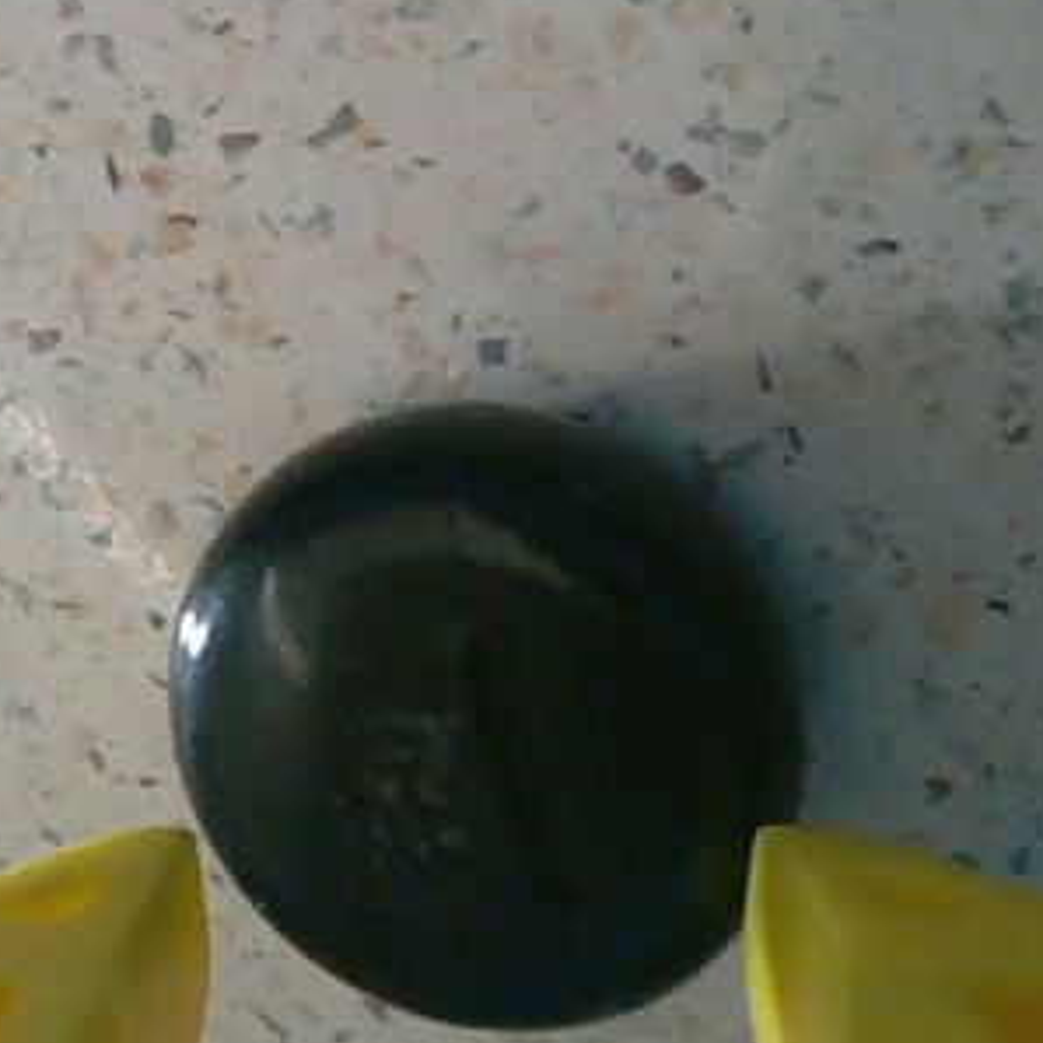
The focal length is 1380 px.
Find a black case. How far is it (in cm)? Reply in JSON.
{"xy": [484, 712], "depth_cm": 9.3}
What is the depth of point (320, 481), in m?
0.100
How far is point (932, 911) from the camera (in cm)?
7.6
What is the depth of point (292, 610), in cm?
9.9
